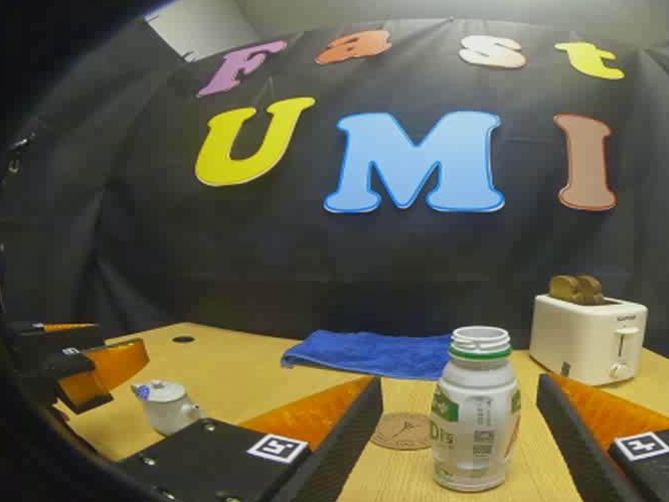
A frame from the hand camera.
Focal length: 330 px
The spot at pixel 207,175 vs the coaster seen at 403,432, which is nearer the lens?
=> It's the coaster seen at 403,432.
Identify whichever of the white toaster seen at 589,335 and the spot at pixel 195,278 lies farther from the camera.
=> The spot at pixel 195,278 is more distant.
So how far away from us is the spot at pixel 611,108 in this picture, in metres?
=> Depth: 0.492m.
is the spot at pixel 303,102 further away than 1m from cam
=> no
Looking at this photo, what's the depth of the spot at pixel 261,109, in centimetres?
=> Roughly 74.4cm from the viewpoint.
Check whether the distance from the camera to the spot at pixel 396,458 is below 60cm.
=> yes
